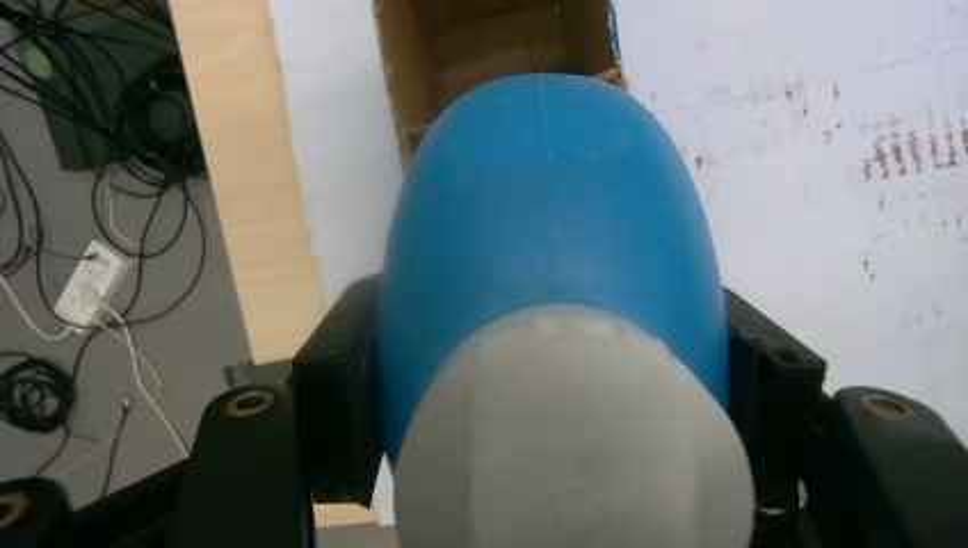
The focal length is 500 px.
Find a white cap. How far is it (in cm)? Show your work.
Position in the image: (574, 450)
Edge pixels: (412, 426), (731, 426)
Apparent size = 731 - 412 = 319 px
Physical size ≈ 3.7 cm
Distance from the camera = focal length × physical size / apparent size = 500 × 3.7 / 319 = 5.8 cm
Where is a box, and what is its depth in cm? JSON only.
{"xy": [455, 44], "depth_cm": 36.2}
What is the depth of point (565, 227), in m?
0.07
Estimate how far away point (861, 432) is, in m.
0.06
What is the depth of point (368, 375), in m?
0.08
